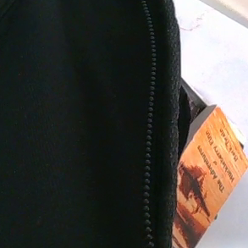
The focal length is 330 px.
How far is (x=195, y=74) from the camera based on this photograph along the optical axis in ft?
1.585

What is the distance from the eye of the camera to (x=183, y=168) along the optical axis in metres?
0.379

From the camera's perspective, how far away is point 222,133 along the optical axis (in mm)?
425

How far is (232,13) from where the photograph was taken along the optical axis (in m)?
0.575

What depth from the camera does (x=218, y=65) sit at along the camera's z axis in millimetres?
519

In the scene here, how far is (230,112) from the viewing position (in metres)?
0.510

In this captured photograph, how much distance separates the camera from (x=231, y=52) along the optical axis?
54.5 centimetres

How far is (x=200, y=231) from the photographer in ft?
1.275
